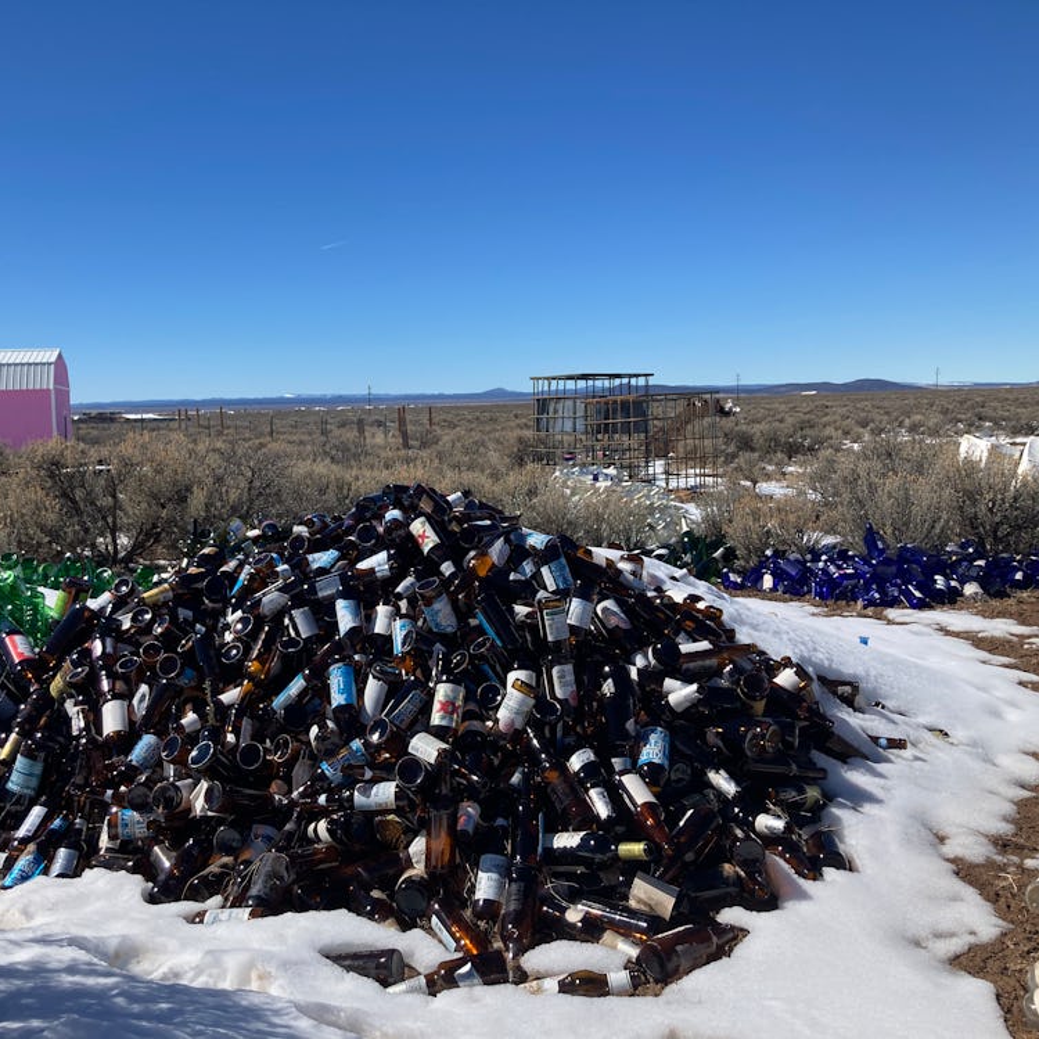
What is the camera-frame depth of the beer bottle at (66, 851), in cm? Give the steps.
Opposite edges: (81, 817), (56, 878)
Actual size parallel to the image plane: about 33.0 cm
Apparent size = sqrt((81 - 56)^2 + (878 - 817)^2) = 66 px
Focal length: about 950 px
Distance = focal length * actual size / apparent size = 950 * 33.0 / 66 = 475.0 cm
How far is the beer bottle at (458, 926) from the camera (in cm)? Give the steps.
Opposite edges: (433, 898), (485, 953)
Actual size parallel to the image plane: about 31.8 cm
Apparent size = sqrt((485 - 433)^2 + (953 - 898)^2) = 76 px
Distance = focal length * actual size / apparent size = 950 * 31.8 / 76 = 397.5 cm
